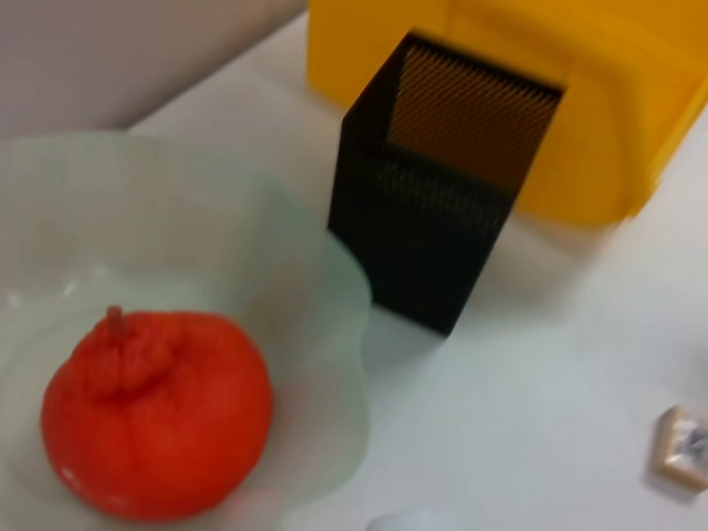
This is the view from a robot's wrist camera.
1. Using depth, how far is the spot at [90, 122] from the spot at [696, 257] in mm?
340 millimeters
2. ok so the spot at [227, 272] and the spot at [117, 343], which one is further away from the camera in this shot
the spot at [227, 272]
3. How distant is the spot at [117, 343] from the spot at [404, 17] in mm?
213 millimeters
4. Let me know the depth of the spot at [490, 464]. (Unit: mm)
293 millimeters
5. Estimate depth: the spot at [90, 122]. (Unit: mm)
367 millimeters
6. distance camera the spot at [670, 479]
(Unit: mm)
297 millimeters
